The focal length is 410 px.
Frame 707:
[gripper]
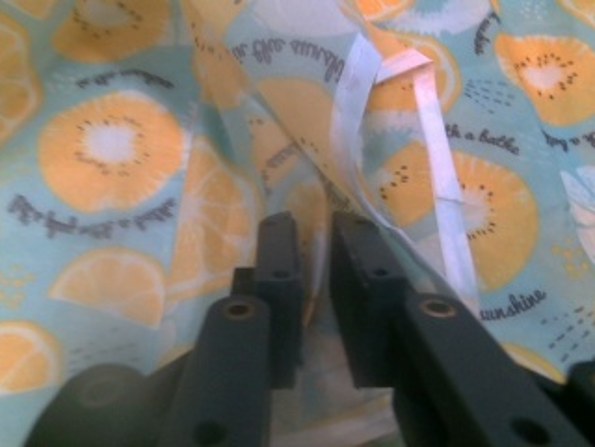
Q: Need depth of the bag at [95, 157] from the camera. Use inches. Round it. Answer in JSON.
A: {"answer_in": 5}
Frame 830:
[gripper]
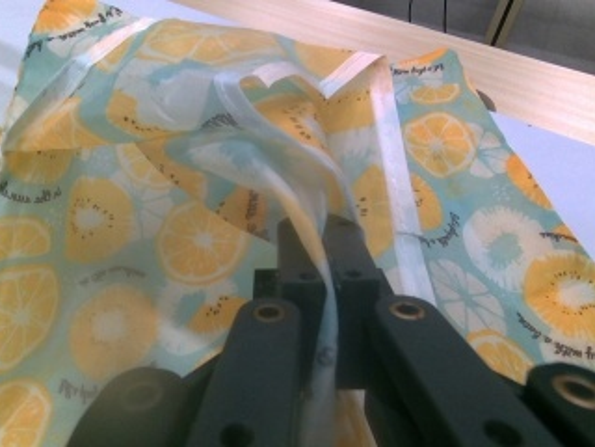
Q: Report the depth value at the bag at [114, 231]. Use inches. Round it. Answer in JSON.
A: {"answer_in": 7}
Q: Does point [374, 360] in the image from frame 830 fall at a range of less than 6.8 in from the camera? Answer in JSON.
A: {"answer": true}
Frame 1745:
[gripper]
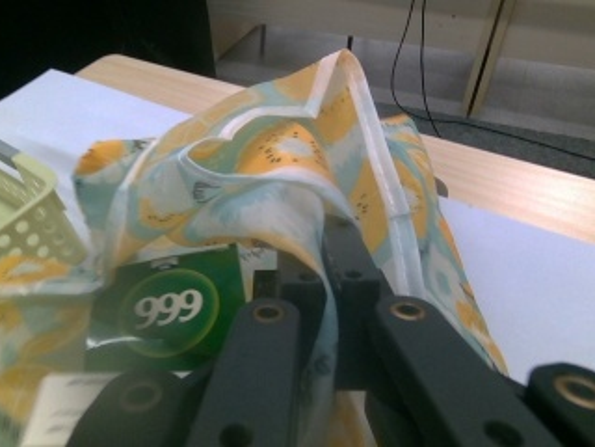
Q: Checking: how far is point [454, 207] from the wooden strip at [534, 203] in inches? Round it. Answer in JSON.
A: {"answer_in": 3}
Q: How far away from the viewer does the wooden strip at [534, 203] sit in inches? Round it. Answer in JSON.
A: {"answer_in": 15}
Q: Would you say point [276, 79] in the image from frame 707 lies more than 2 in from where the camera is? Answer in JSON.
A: {"answer": true}
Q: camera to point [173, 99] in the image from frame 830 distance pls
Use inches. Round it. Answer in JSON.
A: {"answer_in": 5}
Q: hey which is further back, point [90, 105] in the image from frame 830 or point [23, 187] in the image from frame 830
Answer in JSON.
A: {"answer": "point [23, 187] in the image from frame 830"}
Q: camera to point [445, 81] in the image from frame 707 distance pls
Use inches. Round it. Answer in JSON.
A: {"answer_in": 6}
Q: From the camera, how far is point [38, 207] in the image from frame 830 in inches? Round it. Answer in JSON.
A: {"answer_in": 6}
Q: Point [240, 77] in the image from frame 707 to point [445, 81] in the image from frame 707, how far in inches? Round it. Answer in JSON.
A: {"answer_in": 3}
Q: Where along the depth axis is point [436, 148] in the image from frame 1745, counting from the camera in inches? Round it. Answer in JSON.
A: {"answer_in": 17}
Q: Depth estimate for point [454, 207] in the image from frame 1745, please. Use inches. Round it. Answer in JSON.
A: {"answer_in": 14}
